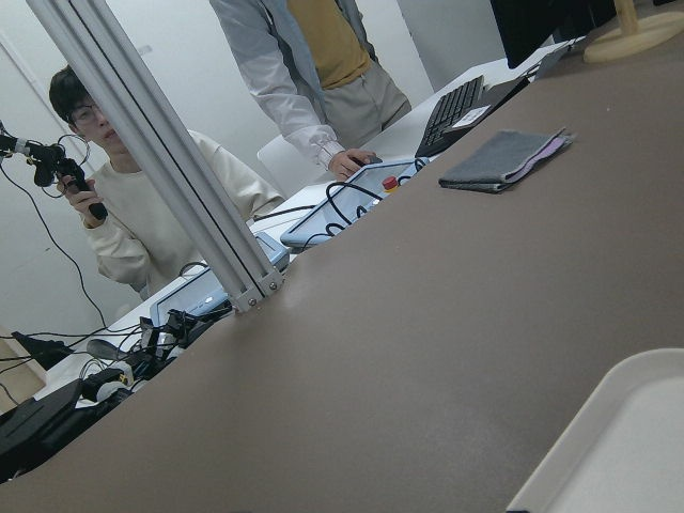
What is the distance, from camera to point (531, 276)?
0.413 meters

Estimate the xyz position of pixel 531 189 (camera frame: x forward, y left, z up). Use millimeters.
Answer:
(539, -205, 76)

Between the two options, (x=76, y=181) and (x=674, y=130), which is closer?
(x=674, y=130)

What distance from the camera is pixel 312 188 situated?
1361 millimetres

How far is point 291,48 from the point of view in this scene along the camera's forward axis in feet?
4.404

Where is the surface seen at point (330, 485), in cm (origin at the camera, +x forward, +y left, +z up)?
(32.6, 0.8, -14.9)

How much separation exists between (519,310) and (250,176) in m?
1.268

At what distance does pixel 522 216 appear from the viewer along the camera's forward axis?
50.3cm

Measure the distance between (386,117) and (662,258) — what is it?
53.69 inches

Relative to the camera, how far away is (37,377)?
41.56 inches

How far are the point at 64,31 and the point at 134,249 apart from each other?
985 millimetres

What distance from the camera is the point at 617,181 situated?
47.5 centimetres

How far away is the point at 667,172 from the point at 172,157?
0.489 meters

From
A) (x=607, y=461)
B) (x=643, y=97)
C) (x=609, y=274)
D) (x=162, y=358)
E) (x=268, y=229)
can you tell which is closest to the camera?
(x=607, y=461)

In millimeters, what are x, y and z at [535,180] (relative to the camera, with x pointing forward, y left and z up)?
(555, -216, 89)

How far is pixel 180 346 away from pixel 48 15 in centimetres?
49.8

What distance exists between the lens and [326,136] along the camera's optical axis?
1333 millimetres

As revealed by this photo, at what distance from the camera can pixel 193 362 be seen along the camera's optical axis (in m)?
0.572

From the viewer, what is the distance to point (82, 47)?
19.32 inches

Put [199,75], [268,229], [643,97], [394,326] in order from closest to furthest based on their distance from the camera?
[394,326]
[643,97]
[268,229]
[199,75]

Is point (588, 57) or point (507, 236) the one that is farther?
point (588, 57)

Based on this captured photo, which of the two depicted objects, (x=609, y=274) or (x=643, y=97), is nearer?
(x=609, y=274)

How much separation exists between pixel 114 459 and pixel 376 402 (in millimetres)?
280
